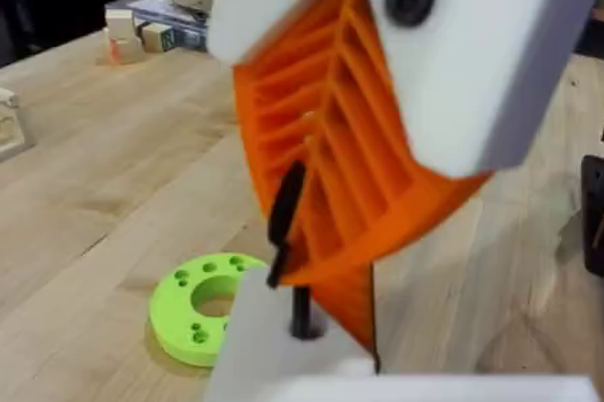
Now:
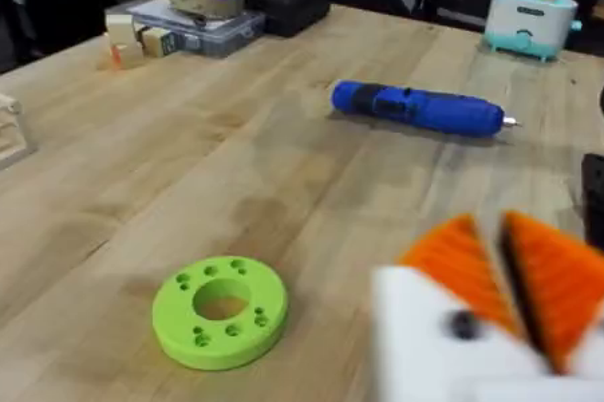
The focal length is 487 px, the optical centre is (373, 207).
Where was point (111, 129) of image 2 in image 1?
[110, 124]
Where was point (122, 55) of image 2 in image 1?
[121, 50]
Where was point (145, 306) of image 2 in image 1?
[142, 302]
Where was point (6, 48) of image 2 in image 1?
[4, 42]
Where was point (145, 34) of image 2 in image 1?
[144, 29]
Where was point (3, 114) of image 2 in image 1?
[1, 108]
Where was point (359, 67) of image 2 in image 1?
hidden
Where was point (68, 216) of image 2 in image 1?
[67, 211]
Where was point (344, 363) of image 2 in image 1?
hidden
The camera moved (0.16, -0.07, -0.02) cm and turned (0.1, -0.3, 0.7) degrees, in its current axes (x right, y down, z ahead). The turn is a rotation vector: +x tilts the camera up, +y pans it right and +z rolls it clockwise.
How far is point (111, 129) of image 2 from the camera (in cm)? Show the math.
In image 1: (110, 124)
Lens distortion: small
With the camera's turn undone = (110, 124) rotated by (-0.1, 0.3, -0.7) degrees = (112, 128)
Shift in x = 112 - 111 = 1 px, too small to triangulate
Depth by eye ≈ 52.3 cm
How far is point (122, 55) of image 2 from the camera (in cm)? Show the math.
In image 1: (121, 50)
Lens distortion: small
With the camera's turn undone = (121, 50) rotated by (-0.1, 0.3, -0.7) degrees = (122, 54)
Shift in y = 54 - 55 = -1 px, too small to triangulate
Depth by eye ≈ 63.1 cm
